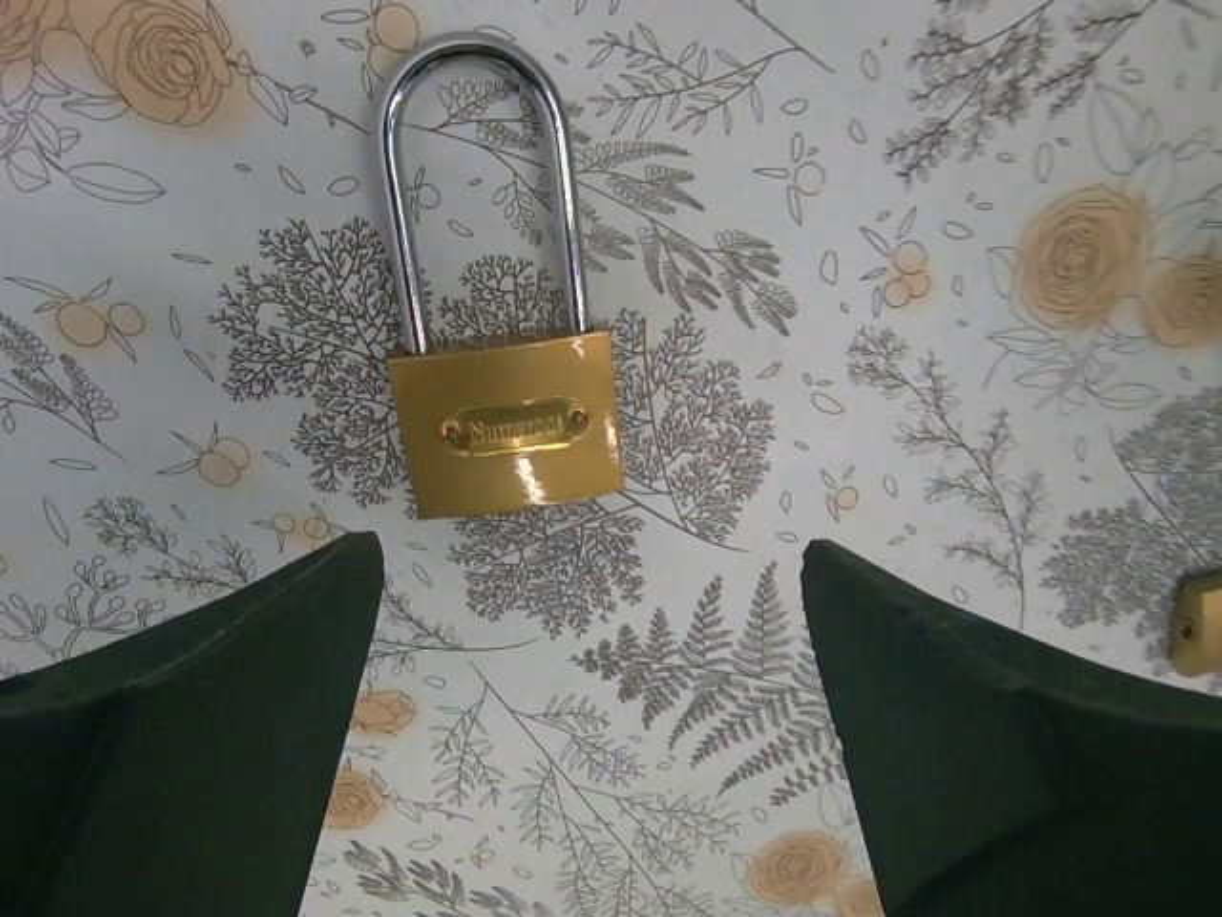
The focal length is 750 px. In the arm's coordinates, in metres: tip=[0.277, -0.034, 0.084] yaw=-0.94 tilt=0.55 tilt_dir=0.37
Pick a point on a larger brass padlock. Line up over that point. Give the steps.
Larger brass padlock: at (506, 430)
Where the gripper would land: (560, 467)
Offset right in the image ≈ -0.013 m
Offset up in the image ≈ 0.011 m
Image right, in the arm's axes = (cos(yaw), sin(yaw)) = (cos(-0.94), sin(-0.94)) = (0.590, -0.808)
Image up, in the arm's axes = (-sin(yaw), cos(yaw)) = (0.808, 0.590)
Move = offset right * image right + offset up * image up = -0.013 * (0.590, -0.808) + 0.011 * (0.808, 0.590) = (0.001, 0.017) m
Goal = tip + move = (0.277, -0.034) + (0.001, 0.017) = (0.278, -0.017) m
Length of the move = sqrt(0.001^2 + 0.017^2) = 0.017 m
Lined up before moving (within 0.02 m)? 0.017 < 0.02, so yes
